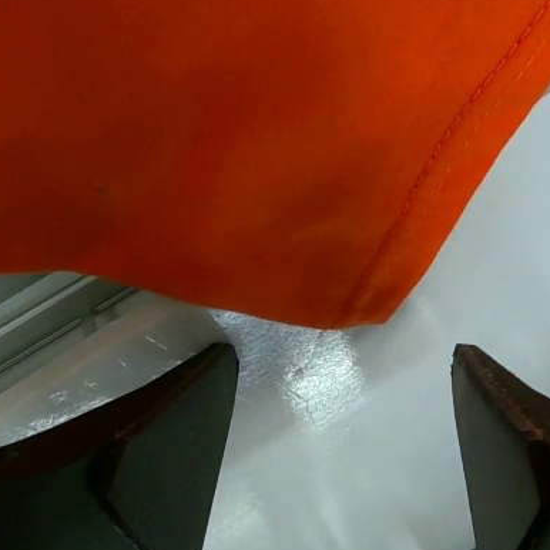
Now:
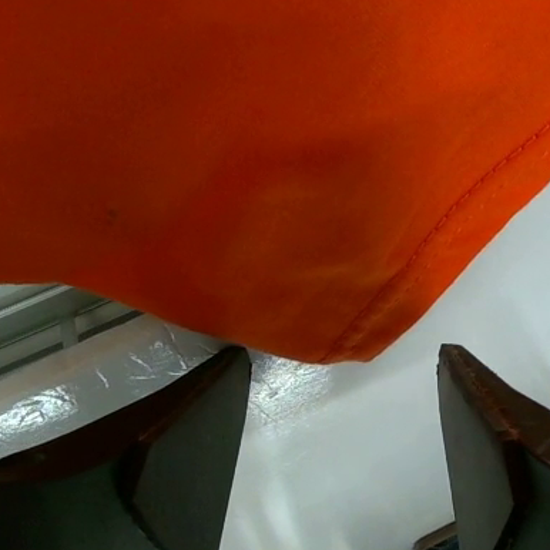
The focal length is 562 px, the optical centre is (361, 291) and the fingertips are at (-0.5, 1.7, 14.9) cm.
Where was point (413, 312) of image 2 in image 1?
[419, 264]
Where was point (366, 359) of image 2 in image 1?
[381, 321]
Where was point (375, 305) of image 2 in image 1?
[378, 260]
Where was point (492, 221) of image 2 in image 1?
[480, 158]
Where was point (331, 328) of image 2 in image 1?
[338, 288]
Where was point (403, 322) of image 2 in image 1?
[411, 276]
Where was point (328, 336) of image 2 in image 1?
[337, 298]
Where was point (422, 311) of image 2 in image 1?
[428, 261]
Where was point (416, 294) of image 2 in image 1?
[418, 244]
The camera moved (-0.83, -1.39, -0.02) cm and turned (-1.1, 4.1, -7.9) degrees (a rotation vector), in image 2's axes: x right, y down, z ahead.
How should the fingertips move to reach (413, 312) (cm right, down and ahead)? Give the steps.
Same point in image 1: (419, 264)
Lens distortion: small
Without the rotation = (419, 264) rotated by (1.1, -4.1, 7.9) degrees = (383, 259)
Disparity in y = 259 - 312 = -53 px
Pixels from centre = 259 - 291 = -32 px
Depth = (focal length * move down - pixels from centre * move ahead) / disparity = (562 * (-1.39) - (-32) * (-0.02)) / (-53) = (-781.18 - 0.64) / (-53) = -781.82 / (-53) = 14.8 cm
Right of the camera = (x - centre x) * depth / focal length = (413 - 361) * 14.8 / 562 = 1.4 cm
Down from the camera = (y - centre y) * depth / focal length = (312 - 291) * 14.8 / 562 = 0.6 cm
From the fingertips = (right, down, depth) - fingertips = (1.4, 0.6, 14.8) - (-0.5, 1.7, 14.9) = (1.9, -1.1, -0.1) cm
Between the fingers? maybe
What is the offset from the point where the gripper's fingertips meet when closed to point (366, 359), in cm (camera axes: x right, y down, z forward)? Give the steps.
Same point in image 1: (381, 321)
Lens distortion: small
Without the rotation = (381, 321) rotated by (1.1, -4.1, 7.9) degrees = (337, 310)
Disparity in y = 310 - 359 = -49 px
Pixels from centre = 310 - 291 = 19 px
Depth = (focal length * move down - pixels from centre * move ahead) / disparity = (562 * (-1.39) - 19 * (-0.02)) / (-49) = (-781.18 - (-0.38)) / (-49) = -780.8 / (-49) = 15.9 cm
Right of the camera = (x - centre x) * depth / focal length = (366 - 361) * 15.9 / 562 = 0.1 cm
Down from the camera = (y - centre y) * depth / focal length = (359 - 291) * 15.9 / 562 = 1.9 cm
From the fingertips = (right, down, depth) - fingertips = (0.1, 1.9, 15.9) - (-0.5, 1.7, 14.9) = (0.6, 0.2, 1.0) cm
Between the fingers? yes
